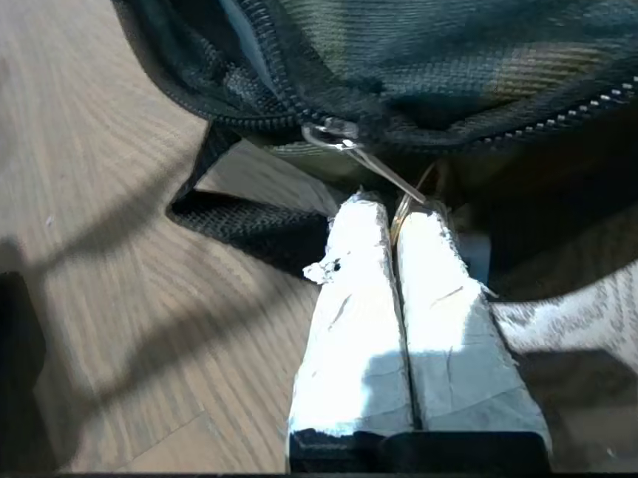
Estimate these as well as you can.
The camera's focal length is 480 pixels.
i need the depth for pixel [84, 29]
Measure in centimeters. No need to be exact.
Somewhere near 38 centimeters.
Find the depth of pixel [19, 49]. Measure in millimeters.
Roughly 404 millimeters from the viewpoint.
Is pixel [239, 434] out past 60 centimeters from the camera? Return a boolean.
false
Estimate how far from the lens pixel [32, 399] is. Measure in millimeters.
Estimated at 332 millimeters.
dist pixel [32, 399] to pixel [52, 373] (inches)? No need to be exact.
1 inch or so.
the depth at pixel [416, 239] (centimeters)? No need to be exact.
Approximately 10 centimeters.
